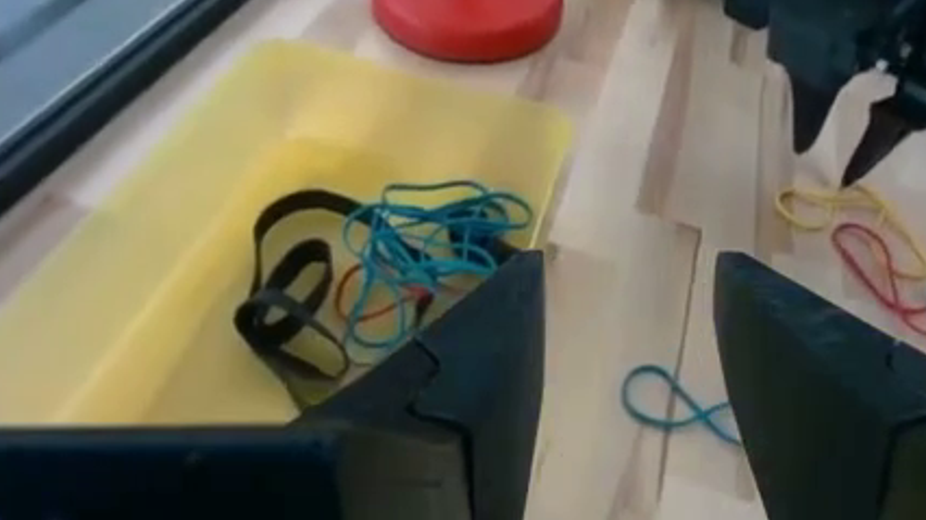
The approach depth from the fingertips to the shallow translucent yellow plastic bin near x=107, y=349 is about 6.9 inches.
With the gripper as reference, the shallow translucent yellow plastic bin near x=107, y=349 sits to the left.
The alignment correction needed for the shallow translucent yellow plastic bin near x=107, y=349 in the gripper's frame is 8.8 inches to the left and 5.4 inches down.
